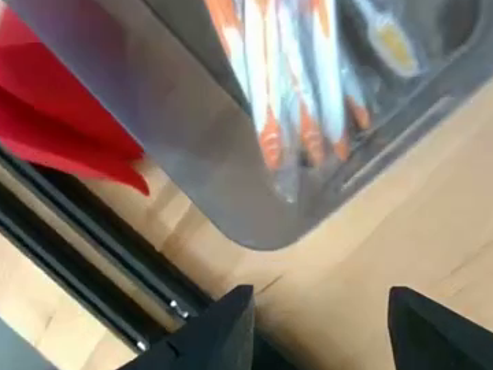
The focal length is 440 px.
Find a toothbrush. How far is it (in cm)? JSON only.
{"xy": [262, 3], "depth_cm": 16.4}
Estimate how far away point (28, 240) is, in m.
0.322
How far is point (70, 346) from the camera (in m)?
0.379
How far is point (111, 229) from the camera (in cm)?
30.1
